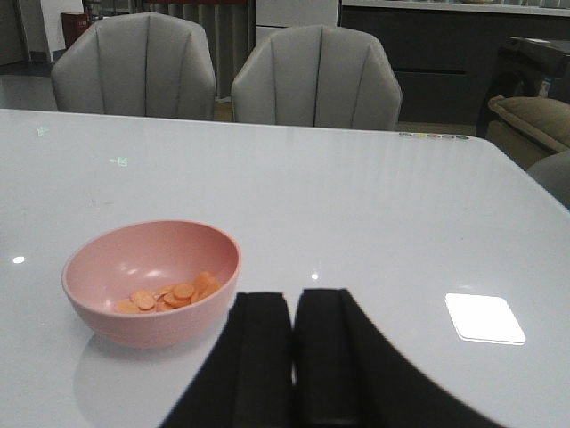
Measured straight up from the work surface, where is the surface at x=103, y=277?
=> 1.2 in
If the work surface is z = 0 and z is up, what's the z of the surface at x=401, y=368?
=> 7.8 in
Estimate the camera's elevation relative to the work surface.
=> 10.2 in
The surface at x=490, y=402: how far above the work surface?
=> 0.0 in
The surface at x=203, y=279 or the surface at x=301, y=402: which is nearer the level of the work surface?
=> the surface at x=203, y=279
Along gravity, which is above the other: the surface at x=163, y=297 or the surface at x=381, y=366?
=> the surface at x=381, y=366
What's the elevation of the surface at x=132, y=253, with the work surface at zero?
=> 1.4 in
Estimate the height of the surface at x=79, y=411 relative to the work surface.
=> 0.0 in
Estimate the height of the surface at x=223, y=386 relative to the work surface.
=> 7.7 in
